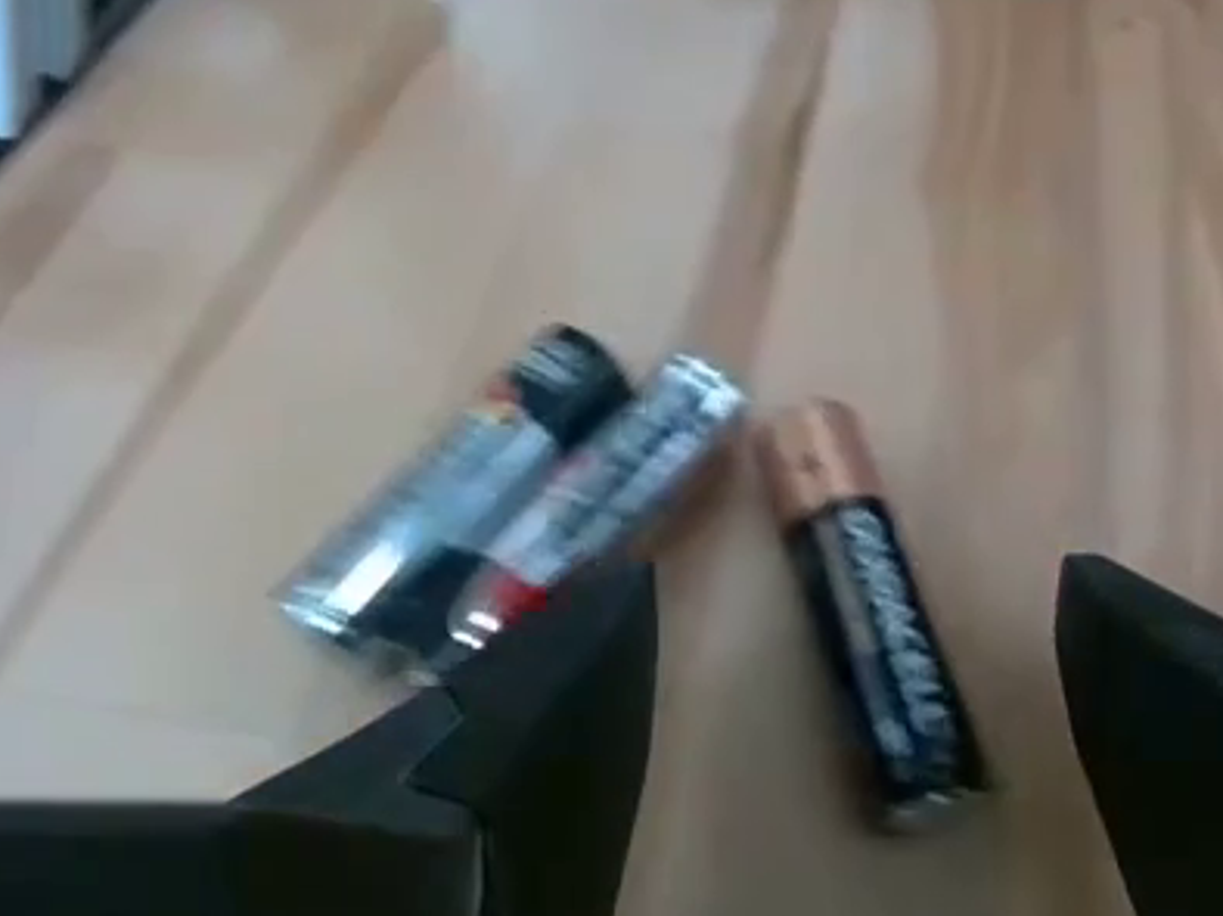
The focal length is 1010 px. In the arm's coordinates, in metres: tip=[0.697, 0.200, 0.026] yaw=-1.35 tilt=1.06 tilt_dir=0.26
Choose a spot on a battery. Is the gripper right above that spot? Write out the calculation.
Battery: at (839, 529)
Spot straight below the gripper: (854, 604)
Offset right in the picture ≈ -0.001 m
Offset up in the picture ≈ 0.009 m
Picture right, in the arm's axes = (cos(yaw), sin(yaw)) = (cos(-1.35), sin(-1.35)) = (0.219, -0.976)
Picture up, in the arm's axes = (-sin(yaw), cos(yaw)) = (0.976, 0.219)
Move = offset right * picture right + offset up * picture up = -0.001 * (0.219, -0.976) + 0.009 * (0.976, 0.219) = (0.009, 0.003) m
New position = tip + move = (0.697, 0.200) + (0.009, 0.003) = (0.706, 0.203) m
Length of the move = sqrt(0.009^2 + 0.003^2) = 0.009 m
Lined up (within 0.02 m)? 0.009 < 0.02, so yes
